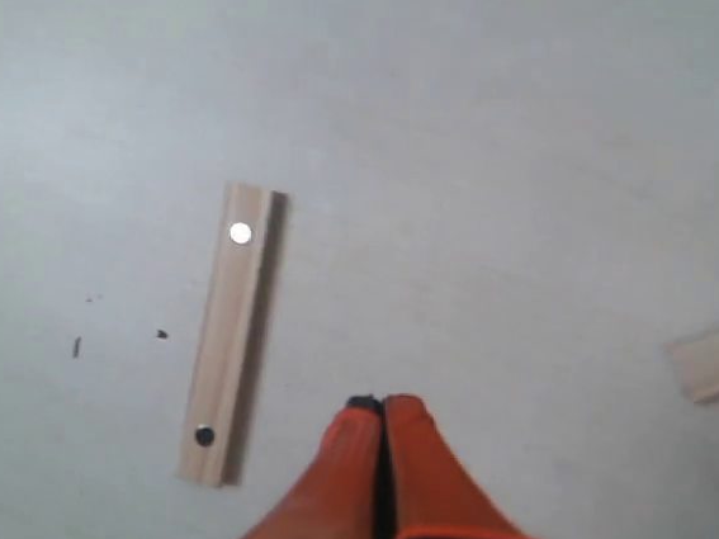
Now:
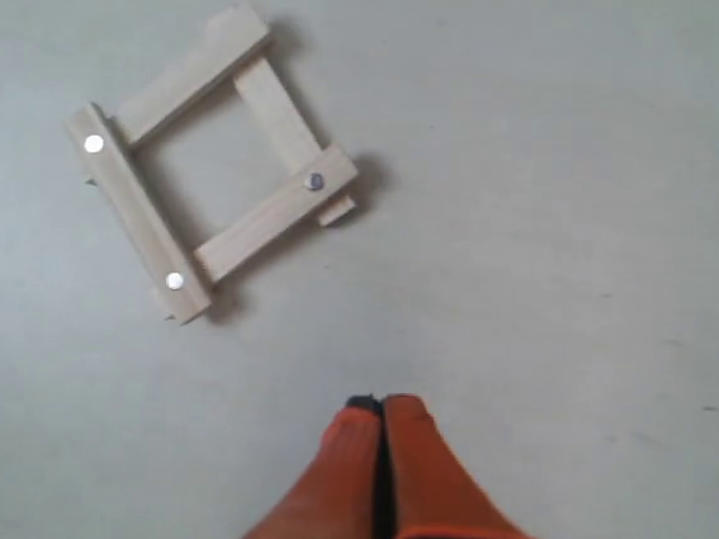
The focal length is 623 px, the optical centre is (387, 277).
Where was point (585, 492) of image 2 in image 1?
out of view
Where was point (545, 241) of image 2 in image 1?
out of view
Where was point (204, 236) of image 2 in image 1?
out of view
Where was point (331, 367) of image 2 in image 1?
out of view
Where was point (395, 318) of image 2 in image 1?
out of view
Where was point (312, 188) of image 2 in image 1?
out of view
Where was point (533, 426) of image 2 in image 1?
out of view
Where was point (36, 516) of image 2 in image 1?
out of view
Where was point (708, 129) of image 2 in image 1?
out of view
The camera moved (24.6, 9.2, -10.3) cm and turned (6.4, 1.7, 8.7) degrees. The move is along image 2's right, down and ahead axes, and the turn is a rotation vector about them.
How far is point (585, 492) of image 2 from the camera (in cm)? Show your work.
Match in image 1: out of view, so can't triangulate
Estimated depth ≈ 26.8 cm
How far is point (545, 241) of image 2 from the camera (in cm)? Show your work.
Match in image 1: out of view, so can't triangulate
Estimated depth ≈ 27.4 cm
